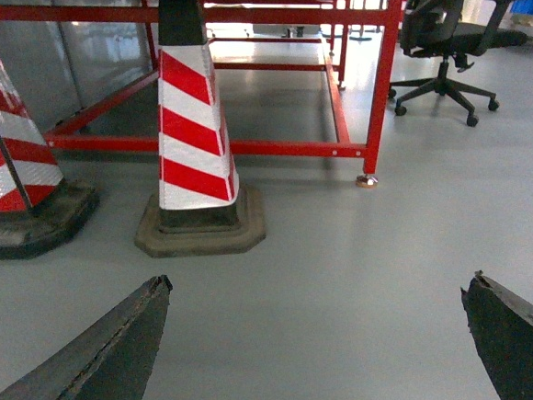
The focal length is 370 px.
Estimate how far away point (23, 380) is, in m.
0.067
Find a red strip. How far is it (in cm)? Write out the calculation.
Location: (175, 72)
Opposite edges: (179, 88), (191, 69)
Size in the image = √((191 − 179)² + (88 − 69)²) = 22 px
Physical size ≈ 5.4 cm
Distance from the camera = focal length × physical size ÷ size in the image = 370 × 5.4 ÷ 22 = 90.8 cm
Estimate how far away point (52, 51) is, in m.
1.550
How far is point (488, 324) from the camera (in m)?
0.087
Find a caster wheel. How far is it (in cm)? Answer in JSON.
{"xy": [472, 120], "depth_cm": 184.2}
